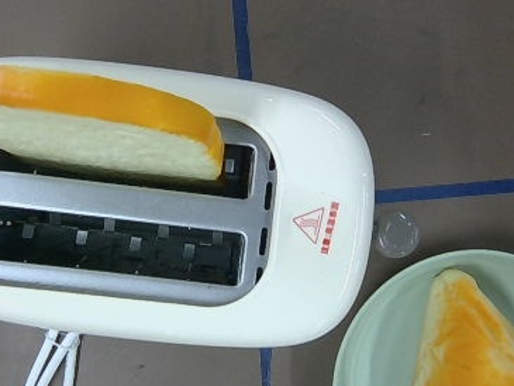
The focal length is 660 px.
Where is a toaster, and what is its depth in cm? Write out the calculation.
Location: (251, 258)
Opposite edges: (124, 336), (155, 68)
Apparent size = √((155 - 124)² + (336 - 68)²) = 270 px
Actual size ≈ 12.9 cm
Distance from the camera = focal length × actual size / apparent size = 660 × 12.9 / 270 = 31.5 cm
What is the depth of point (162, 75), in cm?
31.4
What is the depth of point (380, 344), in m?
0.485
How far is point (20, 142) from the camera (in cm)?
29.1
